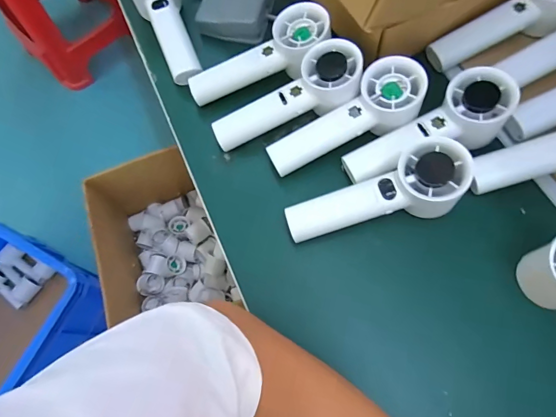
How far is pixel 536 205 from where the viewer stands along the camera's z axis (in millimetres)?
331

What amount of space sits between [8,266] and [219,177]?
3.365 feet

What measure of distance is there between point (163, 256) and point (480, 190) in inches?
32.30

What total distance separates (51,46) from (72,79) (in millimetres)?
149

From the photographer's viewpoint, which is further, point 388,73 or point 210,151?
point 210,151

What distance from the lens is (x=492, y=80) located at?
1.040ft

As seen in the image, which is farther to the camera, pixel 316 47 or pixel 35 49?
pixel 35 49

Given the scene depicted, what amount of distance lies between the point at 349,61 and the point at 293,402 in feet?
0.966

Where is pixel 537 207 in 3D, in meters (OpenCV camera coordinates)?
(0.241, -0.001, 0.330)

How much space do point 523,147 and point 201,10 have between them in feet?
1.236

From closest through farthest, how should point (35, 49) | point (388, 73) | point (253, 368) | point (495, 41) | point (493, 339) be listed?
point (253, 368)
point (493, 339)
point (388, 73)
point (495, 41)
point (35, 49)

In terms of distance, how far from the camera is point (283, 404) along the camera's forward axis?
24.3 centimetres

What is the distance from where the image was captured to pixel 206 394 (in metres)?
0.185

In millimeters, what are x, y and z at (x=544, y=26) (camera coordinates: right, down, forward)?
(275, -188, 368)

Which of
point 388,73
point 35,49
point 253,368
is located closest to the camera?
point 253,368

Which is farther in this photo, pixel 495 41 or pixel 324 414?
pixel 495 41

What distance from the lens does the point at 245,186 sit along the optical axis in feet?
1.209

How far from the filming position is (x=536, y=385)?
289 millimetres

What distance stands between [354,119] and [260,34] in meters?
0.174

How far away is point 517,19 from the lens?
1.199 ft

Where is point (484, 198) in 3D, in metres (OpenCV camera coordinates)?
(0.196, -0.009, 0.338)

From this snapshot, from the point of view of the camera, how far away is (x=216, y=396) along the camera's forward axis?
0.189 metres

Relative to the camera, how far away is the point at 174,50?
399mm
